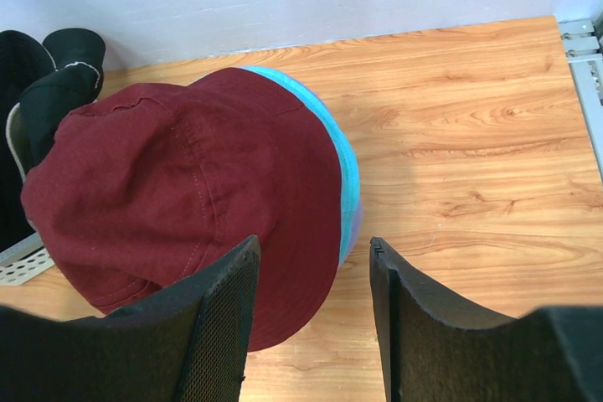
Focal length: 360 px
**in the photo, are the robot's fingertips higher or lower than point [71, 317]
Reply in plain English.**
In the photo, the robot's fingertips appear higher than point [71, 317].

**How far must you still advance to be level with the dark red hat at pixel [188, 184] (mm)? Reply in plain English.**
Estimated 58 mm.

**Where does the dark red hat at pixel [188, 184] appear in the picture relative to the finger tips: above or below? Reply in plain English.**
The dark red hat at pixel [188, 184] appears above the finger tips in the picture.

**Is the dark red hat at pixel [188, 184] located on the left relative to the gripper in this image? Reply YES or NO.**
YES

